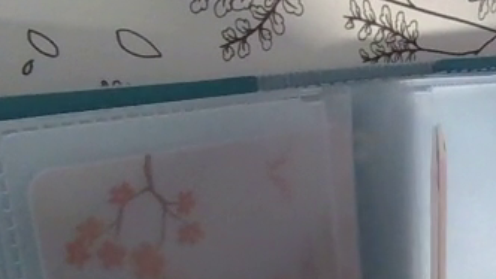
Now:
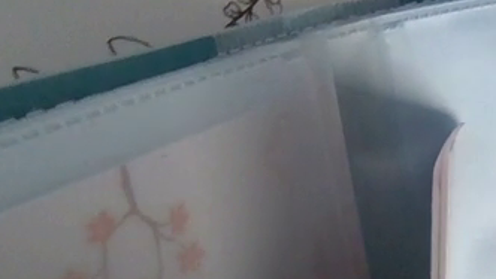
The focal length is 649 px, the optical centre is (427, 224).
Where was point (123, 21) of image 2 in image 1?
[134, 18]
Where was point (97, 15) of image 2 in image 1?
[113, 7]
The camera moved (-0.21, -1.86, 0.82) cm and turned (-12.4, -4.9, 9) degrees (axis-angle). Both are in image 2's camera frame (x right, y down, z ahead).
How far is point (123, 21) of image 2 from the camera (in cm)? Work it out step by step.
Match in image 1: (134, 18)
Lens distortion: small
Corrected for the turn = (134, 18) rotated by (12.4, 4.9, -9) degrees = (135, -90)
Shift in y = -90 - 21 = -111 px
Pixels from centre = -90 - 224 = -314 px
Depth = (focal length * move down - pixels from centre * move ahead) / shift = (649 * (-1.86) - (-314) * 0.82) / (-111) = (-1207.14 - (-257.48)) / (-111) = -949.66 / (-111) = 8.6 cm
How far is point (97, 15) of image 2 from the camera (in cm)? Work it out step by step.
Match in image 1: (113, 7)
Lens distortion: small
Corrected for the turn = (113, 7) rotated by (12.4, 4.9, -9) degrees = (111, -98)
Shift in y = -98 - 15 = -113 px
Pixels from centre = -98 - 224 = -322 px
Depth = (focal length * move down - pixels from centre * move ahead) / shift = (649 * (-1.86) - (-322) * 0.82) / (-113) = (-1207.14 - (-264.04)) / (-113) = -943.1 / (-113) = 8.3 cm
